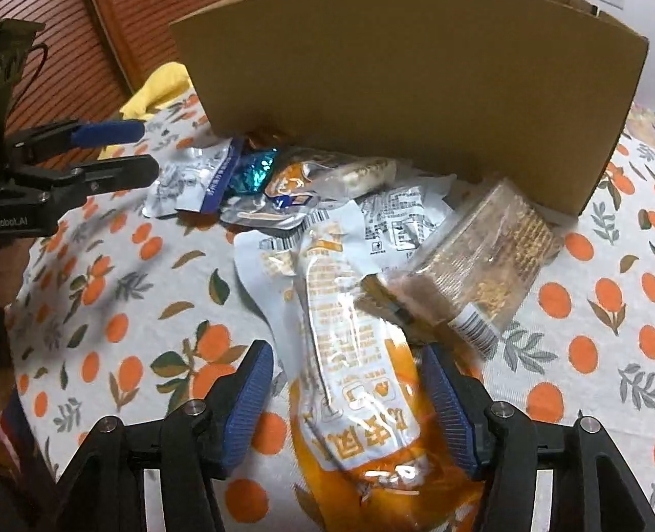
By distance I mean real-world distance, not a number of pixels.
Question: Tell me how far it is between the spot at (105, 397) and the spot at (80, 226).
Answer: about 0.195 m

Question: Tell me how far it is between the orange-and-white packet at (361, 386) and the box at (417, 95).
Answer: about 0.146 m

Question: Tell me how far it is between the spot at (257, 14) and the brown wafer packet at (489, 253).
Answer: about 0.181 m

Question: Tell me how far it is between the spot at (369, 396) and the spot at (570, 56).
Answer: about 0.165 m

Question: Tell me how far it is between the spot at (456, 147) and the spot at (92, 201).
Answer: about 0.344 m

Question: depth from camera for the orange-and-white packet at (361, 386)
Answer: about 0.105 m

